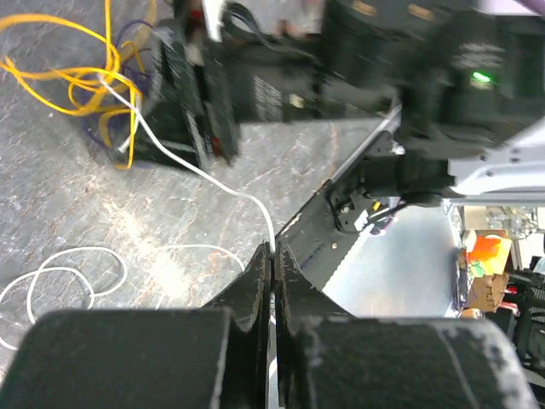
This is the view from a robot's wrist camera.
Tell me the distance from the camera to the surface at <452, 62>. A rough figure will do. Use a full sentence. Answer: The camera is separated from the surface at <452, 62> by 169 millimeters.
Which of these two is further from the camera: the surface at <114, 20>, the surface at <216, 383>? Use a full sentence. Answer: In terms of distance to the camera, between the surface at <114, 20> and the surface at <216, 383> the larger belongs to the surface at <114, 20>.
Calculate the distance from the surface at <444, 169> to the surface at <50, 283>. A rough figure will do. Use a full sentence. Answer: Taking depth into account, the surface at <444, 169> and the surface at <50, 283> are 421 millimeters apart.
